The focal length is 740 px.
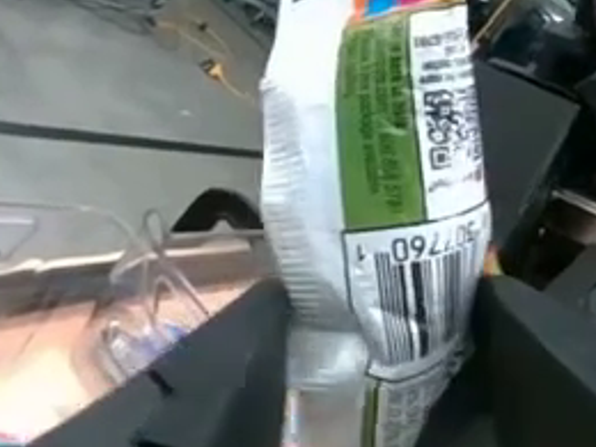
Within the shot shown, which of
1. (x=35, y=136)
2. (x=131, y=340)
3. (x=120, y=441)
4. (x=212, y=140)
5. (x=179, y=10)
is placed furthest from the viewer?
(x=179, y=10)

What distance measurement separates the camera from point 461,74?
0.325ft

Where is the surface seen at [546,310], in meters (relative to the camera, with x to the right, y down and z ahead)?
(0.031, 0.011, 0.091)

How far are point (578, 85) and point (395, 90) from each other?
64mm

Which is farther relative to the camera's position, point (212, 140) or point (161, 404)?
point (212, 140)

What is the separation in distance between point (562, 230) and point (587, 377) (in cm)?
7.9

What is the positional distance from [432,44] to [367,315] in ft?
0.12

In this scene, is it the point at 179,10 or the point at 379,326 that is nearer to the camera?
the point at 379,326

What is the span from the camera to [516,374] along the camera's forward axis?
0.09m

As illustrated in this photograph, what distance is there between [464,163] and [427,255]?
0.044 feet

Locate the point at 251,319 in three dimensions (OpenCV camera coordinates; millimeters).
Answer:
(-5, 11, 89)

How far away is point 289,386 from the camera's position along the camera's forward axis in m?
0.10

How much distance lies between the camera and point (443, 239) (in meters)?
0.10

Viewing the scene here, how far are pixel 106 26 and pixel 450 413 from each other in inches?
160.45

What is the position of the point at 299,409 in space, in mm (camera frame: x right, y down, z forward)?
(0, 26, 106)

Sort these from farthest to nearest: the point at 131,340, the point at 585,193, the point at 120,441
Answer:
the point at 131,340, the point at 585,193, the point at 120,441

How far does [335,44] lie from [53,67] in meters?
3.22

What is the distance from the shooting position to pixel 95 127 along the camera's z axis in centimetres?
289.2

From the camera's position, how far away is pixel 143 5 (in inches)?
178.82

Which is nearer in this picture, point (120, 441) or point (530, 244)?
point (120, 441)

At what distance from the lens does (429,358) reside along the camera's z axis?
0.10 meters

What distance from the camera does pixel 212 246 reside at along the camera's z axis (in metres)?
0.65

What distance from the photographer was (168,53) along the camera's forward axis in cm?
418.5
